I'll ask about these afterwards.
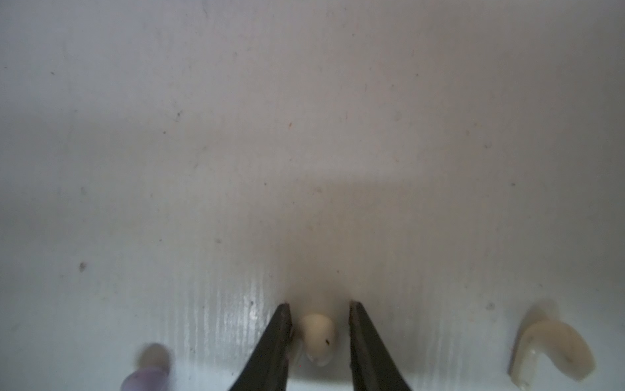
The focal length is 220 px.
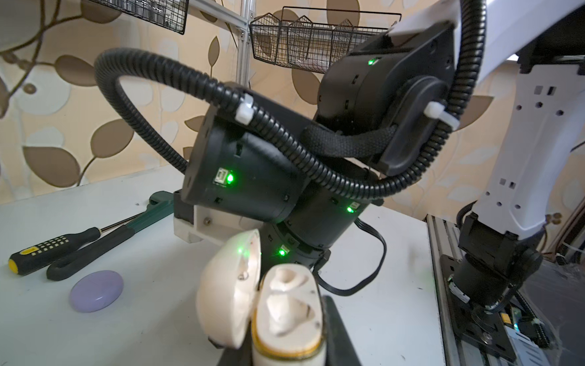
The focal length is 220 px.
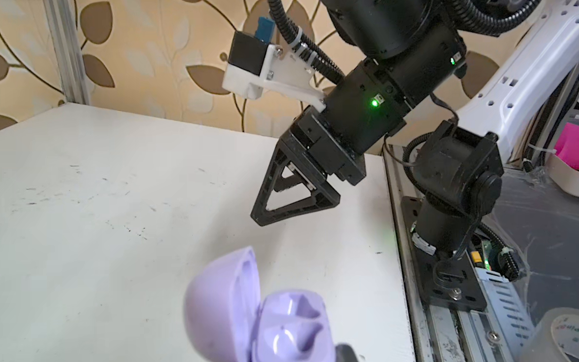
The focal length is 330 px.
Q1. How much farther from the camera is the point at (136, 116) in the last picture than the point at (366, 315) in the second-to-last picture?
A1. 38.4 centimetres.

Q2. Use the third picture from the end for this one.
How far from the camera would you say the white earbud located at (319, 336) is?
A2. 9.9 centimetres.

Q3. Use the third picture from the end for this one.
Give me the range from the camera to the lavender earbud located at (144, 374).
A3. 9.6 centimetres.

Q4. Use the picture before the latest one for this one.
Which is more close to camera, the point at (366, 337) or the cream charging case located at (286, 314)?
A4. The cream charging case located at (286, 314).

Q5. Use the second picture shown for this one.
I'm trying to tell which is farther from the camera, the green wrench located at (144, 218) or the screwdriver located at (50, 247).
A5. The green wrench.

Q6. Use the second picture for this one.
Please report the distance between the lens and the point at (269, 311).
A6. 6.4 centimetres.

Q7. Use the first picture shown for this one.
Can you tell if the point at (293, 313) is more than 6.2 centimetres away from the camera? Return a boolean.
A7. True

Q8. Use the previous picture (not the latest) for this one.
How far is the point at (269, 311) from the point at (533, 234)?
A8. 38.6 centimetres.

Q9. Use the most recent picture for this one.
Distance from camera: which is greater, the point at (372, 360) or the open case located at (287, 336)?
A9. The point at (372, 360).

